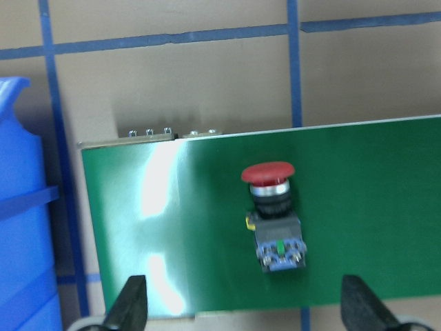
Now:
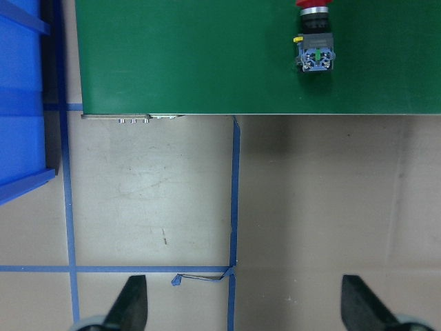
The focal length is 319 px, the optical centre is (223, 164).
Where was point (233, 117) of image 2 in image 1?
hidden
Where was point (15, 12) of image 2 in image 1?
[13, 206]
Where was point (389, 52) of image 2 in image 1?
out of view
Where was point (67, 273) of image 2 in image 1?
out of view
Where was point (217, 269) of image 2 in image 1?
out of view
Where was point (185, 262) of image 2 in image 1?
out of view
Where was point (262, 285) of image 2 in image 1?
out of view
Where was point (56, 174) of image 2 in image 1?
out of view
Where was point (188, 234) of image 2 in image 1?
out of view
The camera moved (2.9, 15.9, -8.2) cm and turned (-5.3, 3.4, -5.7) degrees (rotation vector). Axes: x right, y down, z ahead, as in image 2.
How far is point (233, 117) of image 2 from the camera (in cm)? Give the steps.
Match in image 1: hidden, so can't triangulate
Depth ~ 45.5 cm
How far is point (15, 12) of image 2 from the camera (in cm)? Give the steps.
Match in image 1: (13, 206)
Lens distortion: small
Corrected for the turn = (13, 206) rotated by (5.3, -3.4, 5.7) degrees = (-16, 155)
Shift in y = 155 - 12 = 143 px
Pixels from centre = 155 - 164 = -9 px
Depth = (focal length * move down - pixels from centre * move ahead) / shift = (319 * 15.9 - (-9) * (-8.2)) / 143 = (5072.1 - 73.8) / 143 = 4998.3 / 143 = 35.0 cm
